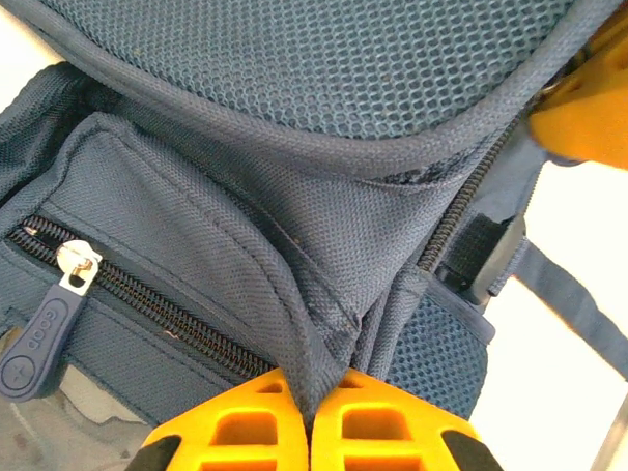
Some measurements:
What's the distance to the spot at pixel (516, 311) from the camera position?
24.0 cm
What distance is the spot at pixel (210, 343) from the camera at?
11.2 cm
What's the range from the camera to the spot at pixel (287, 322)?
8.3 cm
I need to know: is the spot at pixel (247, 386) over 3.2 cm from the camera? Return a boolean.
true
